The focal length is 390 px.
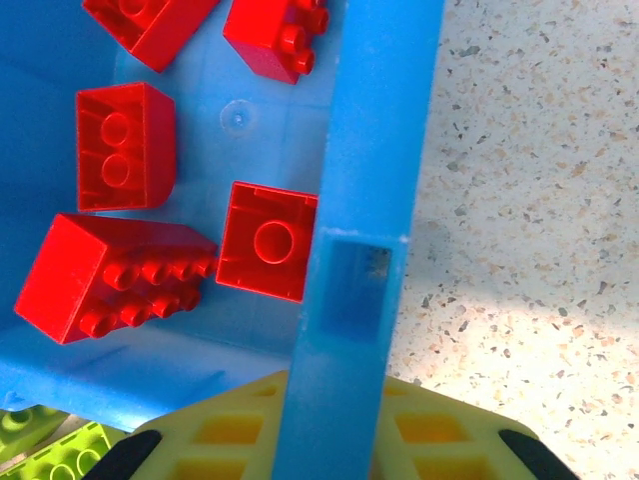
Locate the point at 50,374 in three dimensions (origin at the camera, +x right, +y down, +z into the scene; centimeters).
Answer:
(-8.5, 4.1, 12.1)

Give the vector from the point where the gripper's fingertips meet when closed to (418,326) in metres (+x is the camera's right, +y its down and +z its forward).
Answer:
(0.036, -0.003, 0.058)

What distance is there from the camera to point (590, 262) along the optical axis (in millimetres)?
138

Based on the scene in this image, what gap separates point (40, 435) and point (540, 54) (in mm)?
260

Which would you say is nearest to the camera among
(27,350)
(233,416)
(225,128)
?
(233,416)

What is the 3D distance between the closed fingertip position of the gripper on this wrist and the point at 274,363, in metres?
0.062

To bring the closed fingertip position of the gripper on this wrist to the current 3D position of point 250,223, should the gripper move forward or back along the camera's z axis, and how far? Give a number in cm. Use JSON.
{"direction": "forward", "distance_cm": 3.0}

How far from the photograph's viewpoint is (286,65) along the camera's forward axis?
0.141 metres

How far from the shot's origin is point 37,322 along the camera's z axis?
106mm

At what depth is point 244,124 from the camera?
16.0cm

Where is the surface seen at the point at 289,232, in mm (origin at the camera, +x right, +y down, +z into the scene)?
(-10, -4, 121)

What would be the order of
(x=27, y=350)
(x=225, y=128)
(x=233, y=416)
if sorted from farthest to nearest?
(x=225, y=128)
(x=27, y=350)
(x=233, y=416)

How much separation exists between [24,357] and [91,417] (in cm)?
3.3

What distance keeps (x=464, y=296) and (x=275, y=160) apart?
9.1 cm

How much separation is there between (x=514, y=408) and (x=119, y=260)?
5.66 inches

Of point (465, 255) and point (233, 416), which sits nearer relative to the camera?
point (233, 416)

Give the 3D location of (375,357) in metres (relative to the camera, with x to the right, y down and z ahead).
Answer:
(0.007, 0.015, 0.052)

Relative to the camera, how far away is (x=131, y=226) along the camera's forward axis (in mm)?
126

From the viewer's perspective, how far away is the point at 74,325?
0.105 metres

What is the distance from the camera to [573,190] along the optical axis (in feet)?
0.458

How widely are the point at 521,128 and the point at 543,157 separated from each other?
0.013m

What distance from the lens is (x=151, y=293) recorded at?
0.130 metres

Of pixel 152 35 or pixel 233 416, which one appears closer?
pixel 233 416

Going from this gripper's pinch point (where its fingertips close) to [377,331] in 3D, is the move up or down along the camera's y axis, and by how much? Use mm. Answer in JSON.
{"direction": "up", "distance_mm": 23}

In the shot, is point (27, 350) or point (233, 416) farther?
point (27, 350)

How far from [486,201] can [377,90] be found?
0.356 feet

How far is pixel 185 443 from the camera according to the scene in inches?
2.35
